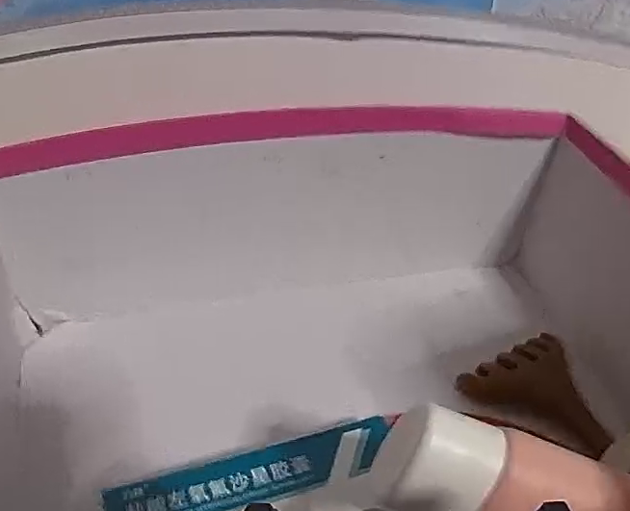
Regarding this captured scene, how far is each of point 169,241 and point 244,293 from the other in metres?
0.05

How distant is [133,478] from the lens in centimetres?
22.4

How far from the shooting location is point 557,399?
255mm

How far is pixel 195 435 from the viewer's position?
0.24 m

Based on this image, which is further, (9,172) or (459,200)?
(459,200)

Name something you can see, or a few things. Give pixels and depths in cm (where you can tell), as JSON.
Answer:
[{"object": "blue-and-white medicine carton", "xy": [213, 487], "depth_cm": 20.2}, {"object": "white cap", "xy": [448, 467]}]

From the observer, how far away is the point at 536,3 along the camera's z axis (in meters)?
0.32

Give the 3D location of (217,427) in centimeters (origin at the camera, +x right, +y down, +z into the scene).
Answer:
(-4.4, 7.3, 24.7)

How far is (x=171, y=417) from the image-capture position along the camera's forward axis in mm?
250

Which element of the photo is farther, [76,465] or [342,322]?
[342,322]

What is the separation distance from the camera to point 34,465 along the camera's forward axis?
224mm

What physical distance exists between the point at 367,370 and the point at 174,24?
20.2cm

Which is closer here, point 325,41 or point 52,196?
point 52,196

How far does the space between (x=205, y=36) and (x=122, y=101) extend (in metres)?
0.06

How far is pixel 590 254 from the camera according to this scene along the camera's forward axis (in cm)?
28.2

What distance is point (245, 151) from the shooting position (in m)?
0.26

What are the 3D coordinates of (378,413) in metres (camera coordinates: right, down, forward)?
(0.028, 0.070, 0.256)

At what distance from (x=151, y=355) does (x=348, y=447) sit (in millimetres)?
112
